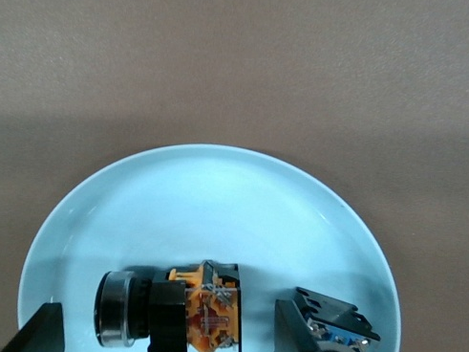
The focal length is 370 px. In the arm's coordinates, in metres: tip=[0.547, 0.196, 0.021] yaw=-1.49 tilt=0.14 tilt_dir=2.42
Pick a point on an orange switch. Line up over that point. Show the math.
Orange switch: pixel (191, 312)
Going straight down, the gripper lands at: (170, 309)
Gap right in the picture ≈ 0.009 m
Gap up in the picture ≈ -0.002 m
Picture right, in the arm's axes = (cos(yaw), sin(yaw)) = (cos(-1.49), sin(-1.49)) = (0.081, -0.997)
Picture up, in the arm's axes = (-sin(yaw), cos(yaw)) = (0.997, 0.081)
Move = gap right · picture right + gap up · picture up = 0.009 · (0.081, -0.997) + (-0.002) · (0.997, 0.081) = (-0.001, -0.009) m
Goal = tip + move = (0.547, 0.196) + (-0.001, -0.009) = (0.546, 0.187) m
Distance to move = √((-0.001)² + (-0.009)²) = 0.009 m
Lined up to begin with (within 0.02 m)? 0.009 < 0.02, so yes
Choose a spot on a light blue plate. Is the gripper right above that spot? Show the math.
Light blue plate: pixel (201, 195)
Going straight down, the gripper lands at: (170, 309)
Gap right in the picture ≈ 0.012 m
Gap up in the picture ≈ 0.045 m
Picture right, in the arm's axes = (cos(yaw), sin(yaw)) = (cos(-1.49), sin(-1.49)) = (0.081, -0.997)
Picture up, in the arm's axes = (-sin(yaw), cos(yaw)) = (0.997, 0.081)
Move = gap right · picture right + gap up · picture up = 0.012 · (0.081, -0.997) + 0.045 · (0.997, 0.081) = (0.046, -0.008) m
Goal = tip + move = (0.547, 0.196) + (0.046, -0.008) = (0.593, 0.188) m
Distance to move = √(0.046² + (-0.008)²) = 0.047 m
Lined up (within 0.02 m)? 0.047 ≥ 0.02, so no
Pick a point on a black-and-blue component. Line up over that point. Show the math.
Black-and-blue component: pixel (335, 322)
Going straight down, the gripper lands at: (170, 309)
Gap right in the picture ≈ 0.074 m
Gap up in the picture ≈ -0.009 m
Picture right, in the arm's axes = (cos(yaw), sin(yaw)) = (cos(-1.49), sin(-1.49)) = (0.081, -0.997)
Picture up, in the arm's axes = (-sin(yaw), cos(yaw)) = (0.997, 0.081)
Move = gap right · picture right + gap up · picture up = 0.074 · (0.081, -0.997) + (-0.009) · (0.997, 0.081) = (-0.003, -0.075) m
Goal = tip + move = (0.547, 0.196) + (-0.003, -0.075) = (0.544, 0.121) m
Distance to move = √((-0.003)² + (-0.075)²) = 0.075 m
Lined up to begin with (within 0.02 m)? 0.075 ≥ 0.02, so no
